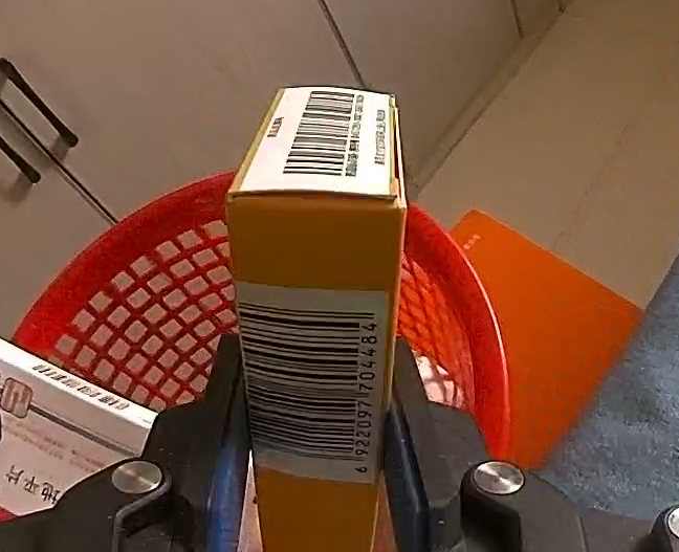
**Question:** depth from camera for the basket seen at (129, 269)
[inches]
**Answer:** Somewhere near 10.8 inches.

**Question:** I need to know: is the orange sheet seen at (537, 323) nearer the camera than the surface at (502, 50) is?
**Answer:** yes

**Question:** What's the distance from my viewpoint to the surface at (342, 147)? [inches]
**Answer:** I'd estimate 3.4 inches.

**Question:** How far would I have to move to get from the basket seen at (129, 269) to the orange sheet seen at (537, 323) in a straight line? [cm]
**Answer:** roughly 23.0 centimetres

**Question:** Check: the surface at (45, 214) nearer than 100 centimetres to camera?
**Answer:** yes

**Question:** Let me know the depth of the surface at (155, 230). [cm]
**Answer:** It's 26.8 centimetres away.

